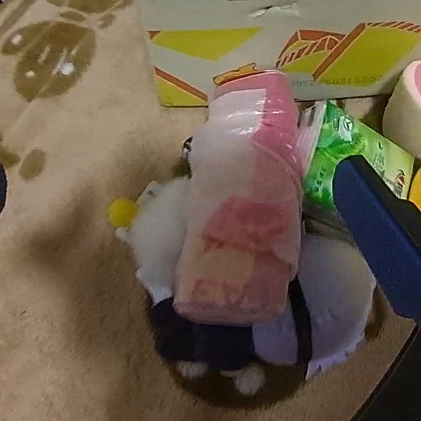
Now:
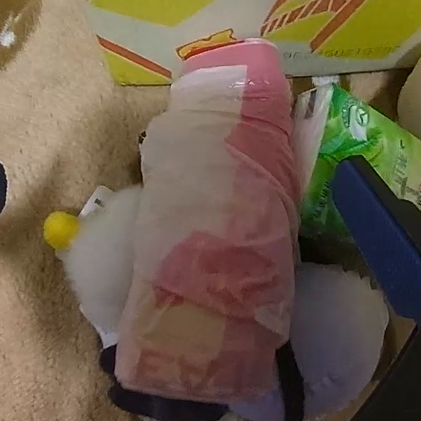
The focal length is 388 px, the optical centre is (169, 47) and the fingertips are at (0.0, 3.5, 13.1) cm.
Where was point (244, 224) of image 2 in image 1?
[265, 191]
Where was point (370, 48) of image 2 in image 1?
[358, 78]
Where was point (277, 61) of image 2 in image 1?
[288, 86]
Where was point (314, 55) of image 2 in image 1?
[316, 83]
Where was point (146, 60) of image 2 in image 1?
[189, 86]
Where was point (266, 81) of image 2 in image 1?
[279, 100]
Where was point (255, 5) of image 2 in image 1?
[272, 45]
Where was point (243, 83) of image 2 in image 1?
[263, 101]
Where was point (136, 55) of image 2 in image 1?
[182, 82]
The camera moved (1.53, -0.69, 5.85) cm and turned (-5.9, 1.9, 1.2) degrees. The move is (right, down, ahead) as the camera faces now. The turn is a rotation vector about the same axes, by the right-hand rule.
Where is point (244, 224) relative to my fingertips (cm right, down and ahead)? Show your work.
In image 1: (265, 191)
Lens distortion: noticeable, but triangulation still works here
With the camera's turn undone = (265, 191) rotated by (5.9, -1.9, -1.2) degrees = (251, 144)
Parallax in y = 144 - 224 = -80 px
Pixels from centre = 144 - 47 = 97 px
Depth = (focal length · move down - pixels from centre · move ahead) / parallax = (388 · (-0.69) - 97 · 5.85) / (-80) = (-267.72 - 567.45) / (-80) = -835.17 / (-80) = 10.4 cm
Right of the camera ≈ 2.2 cm
Down from the camera ≈ 5.2 cm
Offset = (right, down, depth) - fingertips = (2.2, 5.2, 10.4) - (0.0, 3.5, 13.1) = (2.2, 1.7, -2.7) cm
Between the fingers? maybe
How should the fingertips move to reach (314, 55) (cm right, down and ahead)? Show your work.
In image 1: (316, 83)
Lens distortion: too large to triangulate
Depth by eye ≈ 17.7 cm
Right of the camera ≈ 7.0 cm
Down from the camera ≈ 0.4 cm
Offset = (right, down, depth) - fingertips = (7.0, 0.4, 17.7) - (0.0, 3.5, 13.1) = (7.0, -3.1, 4.6) cm
Between the fingers? no
